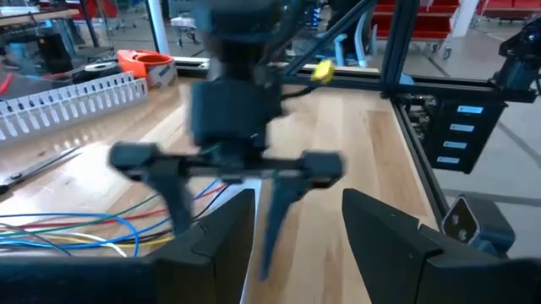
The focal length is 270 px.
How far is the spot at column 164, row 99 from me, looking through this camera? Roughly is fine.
approx. 56 cm
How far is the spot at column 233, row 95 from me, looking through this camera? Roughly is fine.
approx. 17 cm
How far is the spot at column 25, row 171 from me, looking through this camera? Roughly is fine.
approx. 35 cm
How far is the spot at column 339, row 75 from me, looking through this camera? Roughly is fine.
approx. 65 cm
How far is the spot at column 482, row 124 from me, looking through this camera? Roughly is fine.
approx. 58 cm
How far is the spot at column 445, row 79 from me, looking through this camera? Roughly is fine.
approx. 61 cm
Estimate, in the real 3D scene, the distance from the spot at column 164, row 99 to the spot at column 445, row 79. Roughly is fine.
approx. 61 cm
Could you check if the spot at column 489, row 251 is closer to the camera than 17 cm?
no
